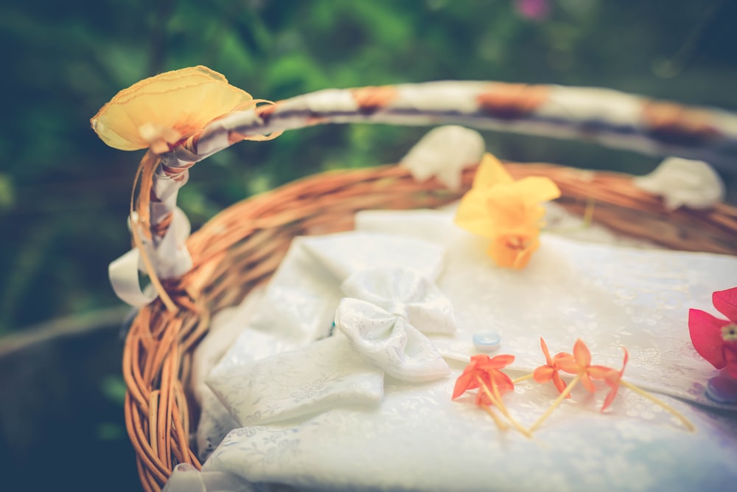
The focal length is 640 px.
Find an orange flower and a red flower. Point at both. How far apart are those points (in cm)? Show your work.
Orange flower: pixel (166, 108), depth ≈ 24.1 cm
Red flower: pixel (486, 375), depth ≈ 25.0 cm
Offset across the image ≈ 15.8 cm
Depth offset = 25.0 - 24.1 = 0.9 cm
Total distance = √(offset across the image² + depth offset²) = √(15.8² + 0.9²) = 15.8 cm
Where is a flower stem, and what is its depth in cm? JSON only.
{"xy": [660, 403], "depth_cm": 23.8}
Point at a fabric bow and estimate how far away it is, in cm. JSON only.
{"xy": [396, 321], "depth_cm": 27.0}
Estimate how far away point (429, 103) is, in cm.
22.5
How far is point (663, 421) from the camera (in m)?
0.24
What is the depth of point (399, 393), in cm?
25.4
